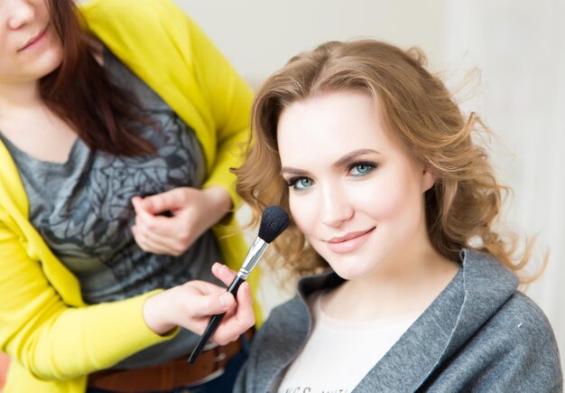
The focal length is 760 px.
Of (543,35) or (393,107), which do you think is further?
(543,35)

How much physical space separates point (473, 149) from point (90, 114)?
567 millimetres

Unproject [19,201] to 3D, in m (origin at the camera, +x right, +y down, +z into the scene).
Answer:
(-0.37, 0.01, 1.07)

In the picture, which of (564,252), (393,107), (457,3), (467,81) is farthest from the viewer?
(457,3)

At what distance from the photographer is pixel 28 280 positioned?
43.7 inches

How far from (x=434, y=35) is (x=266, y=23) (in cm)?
42

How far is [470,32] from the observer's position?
162 centimetres

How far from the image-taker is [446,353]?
2.91 feet

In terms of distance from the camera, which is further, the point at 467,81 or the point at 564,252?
the point at 564,252

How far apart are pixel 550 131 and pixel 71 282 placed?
0.92m

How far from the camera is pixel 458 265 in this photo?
1048mm

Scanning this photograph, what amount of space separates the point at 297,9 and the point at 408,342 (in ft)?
3.13

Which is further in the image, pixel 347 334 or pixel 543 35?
pixel 543 35

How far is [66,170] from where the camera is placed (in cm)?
111

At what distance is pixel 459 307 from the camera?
0.93 meters

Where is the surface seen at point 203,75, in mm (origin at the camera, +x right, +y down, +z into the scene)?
(-127, -194, 1220)

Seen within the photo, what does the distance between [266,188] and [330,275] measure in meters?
0.18

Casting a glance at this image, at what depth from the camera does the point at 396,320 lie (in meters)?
1.00

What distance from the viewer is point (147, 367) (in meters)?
1.19

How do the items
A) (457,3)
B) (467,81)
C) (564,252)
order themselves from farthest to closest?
(457,3)
(564,252)
(467,81)

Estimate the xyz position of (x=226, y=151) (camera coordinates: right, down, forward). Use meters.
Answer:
(-0.09, -0.08, 1.29)

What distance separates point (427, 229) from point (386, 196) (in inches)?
6.8

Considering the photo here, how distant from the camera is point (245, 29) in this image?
1618mm
